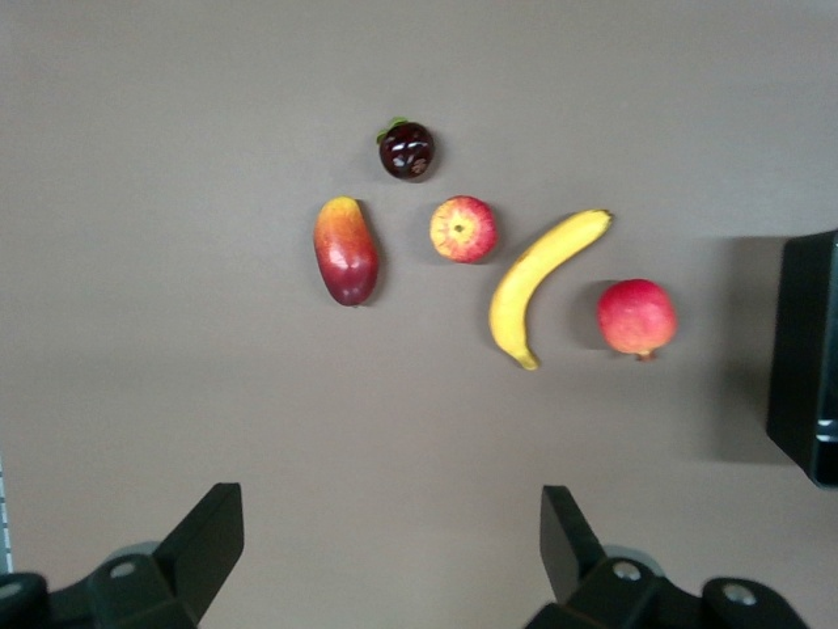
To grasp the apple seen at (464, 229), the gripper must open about 67 millimeters.
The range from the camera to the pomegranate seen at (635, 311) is 499 millimeters.
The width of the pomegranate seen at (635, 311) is 74 millimeters.
